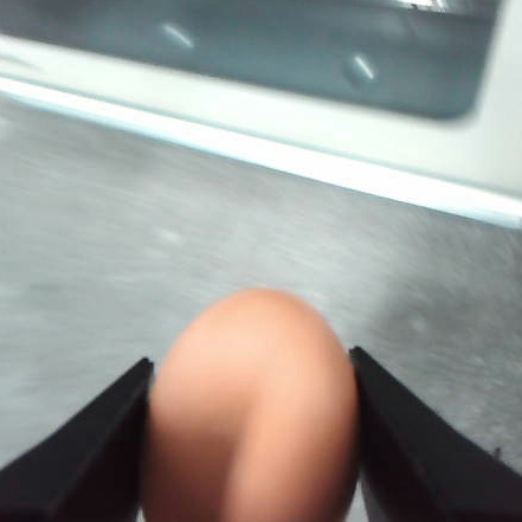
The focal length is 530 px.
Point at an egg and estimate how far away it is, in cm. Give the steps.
Location: (252, 424)
Edge pixels: (149, 408), (356, 408)
Size in pixels = 356 - 149 = 207 px
Actual size ≈ 3.7 cm
Depth = focal length · actual size / size in pixels = 530 · 3.7 / 207 = 9.5 cm
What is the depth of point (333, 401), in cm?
9.2
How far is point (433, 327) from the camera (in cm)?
22.7
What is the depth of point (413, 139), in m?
0.195
